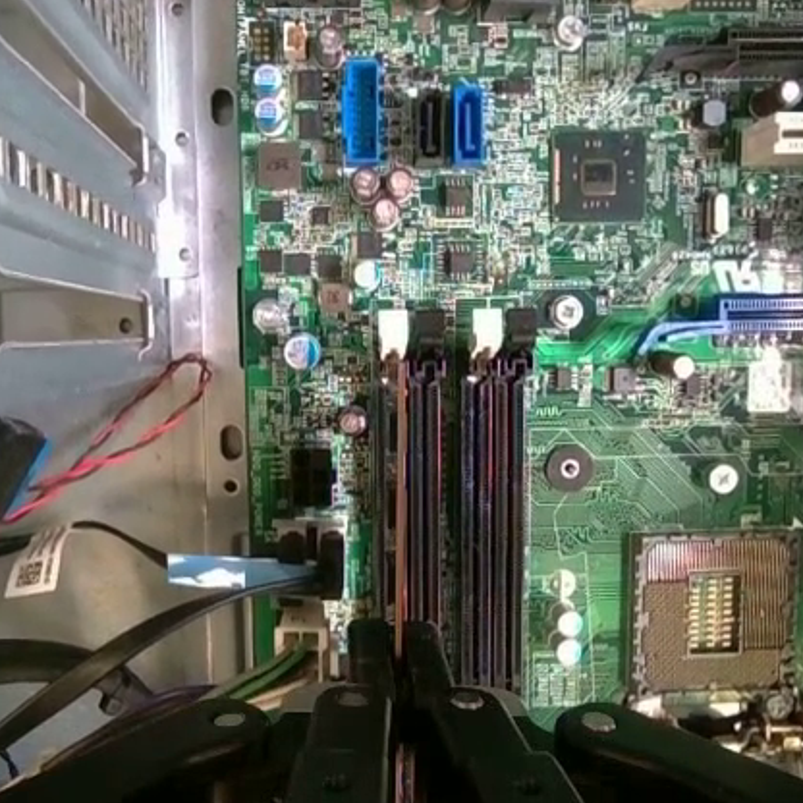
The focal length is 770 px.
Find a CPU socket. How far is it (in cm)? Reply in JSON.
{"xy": [717, 612], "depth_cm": 19.5}
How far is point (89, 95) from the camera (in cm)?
13.0
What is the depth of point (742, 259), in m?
0.187
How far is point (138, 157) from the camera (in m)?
0.161
